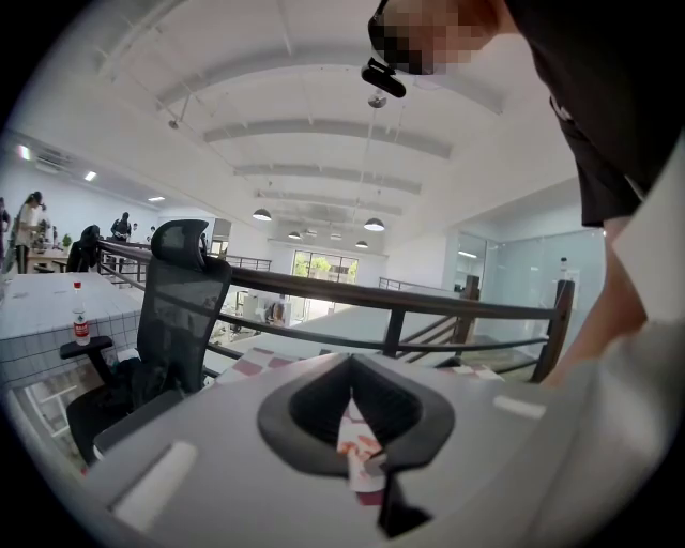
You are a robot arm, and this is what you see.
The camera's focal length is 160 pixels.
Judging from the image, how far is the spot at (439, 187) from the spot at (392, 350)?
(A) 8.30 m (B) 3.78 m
B
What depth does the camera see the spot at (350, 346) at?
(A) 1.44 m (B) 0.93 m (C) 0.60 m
C
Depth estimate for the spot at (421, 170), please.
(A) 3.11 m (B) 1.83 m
A
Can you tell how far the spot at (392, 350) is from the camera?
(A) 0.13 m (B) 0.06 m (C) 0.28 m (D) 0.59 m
D
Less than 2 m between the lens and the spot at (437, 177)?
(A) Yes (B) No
B
